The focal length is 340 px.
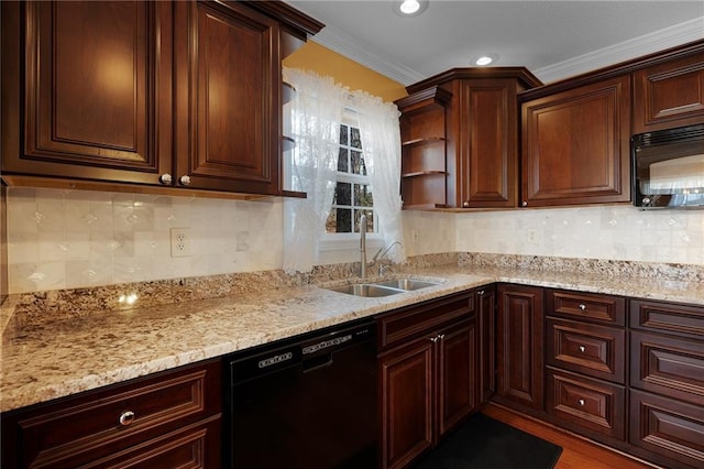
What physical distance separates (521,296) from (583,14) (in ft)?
5.87

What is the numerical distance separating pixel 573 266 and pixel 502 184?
850 mm

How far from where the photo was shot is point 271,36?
1554 mm

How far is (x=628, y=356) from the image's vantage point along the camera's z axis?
74.7 inches

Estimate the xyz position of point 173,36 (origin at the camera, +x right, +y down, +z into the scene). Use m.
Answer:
(-0.66, -0.73, 1.26)

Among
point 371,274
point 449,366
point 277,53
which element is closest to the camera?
point 277,53

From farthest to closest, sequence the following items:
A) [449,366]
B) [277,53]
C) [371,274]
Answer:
[371,274]
[449,366]
[277,53]

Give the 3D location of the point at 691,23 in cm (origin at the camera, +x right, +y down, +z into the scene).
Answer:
(215, -133, 215)

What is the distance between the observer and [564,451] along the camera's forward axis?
1969 mm

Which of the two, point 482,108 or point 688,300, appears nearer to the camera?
point 688,300

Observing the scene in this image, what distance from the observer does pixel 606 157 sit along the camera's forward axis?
222cm

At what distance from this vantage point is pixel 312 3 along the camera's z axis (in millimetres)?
1958

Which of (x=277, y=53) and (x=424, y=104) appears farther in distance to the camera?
(x=424, y=104)

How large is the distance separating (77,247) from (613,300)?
2.66 meters

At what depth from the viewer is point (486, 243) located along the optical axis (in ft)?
10.2

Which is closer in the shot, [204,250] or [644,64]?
[204,250]

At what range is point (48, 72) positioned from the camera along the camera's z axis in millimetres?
1017

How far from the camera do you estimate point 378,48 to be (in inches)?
96.0

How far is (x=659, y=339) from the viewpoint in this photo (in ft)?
5.91

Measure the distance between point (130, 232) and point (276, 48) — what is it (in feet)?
3.44

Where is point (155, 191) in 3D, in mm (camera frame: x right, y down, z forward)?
(-798, -177, 1383)

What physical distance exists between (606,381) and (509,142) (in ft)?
5.52

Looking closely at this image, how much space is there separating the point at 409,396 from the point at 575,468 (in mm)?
1024
